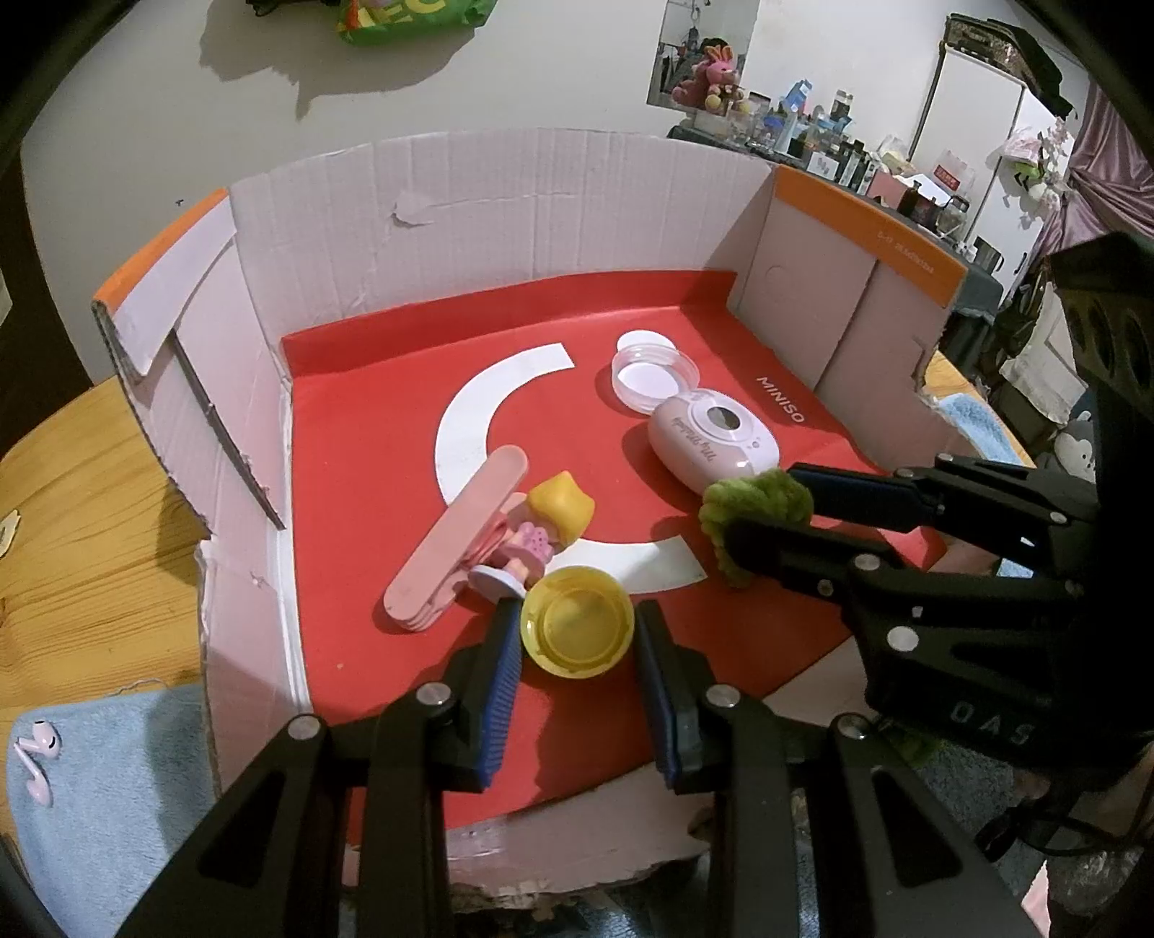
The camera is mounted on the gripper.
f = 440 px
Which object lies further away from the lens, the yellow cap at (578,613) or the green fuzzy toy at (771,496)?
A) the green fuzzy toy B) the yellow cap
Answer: A
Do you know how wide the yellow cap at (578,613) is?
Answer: 30mm
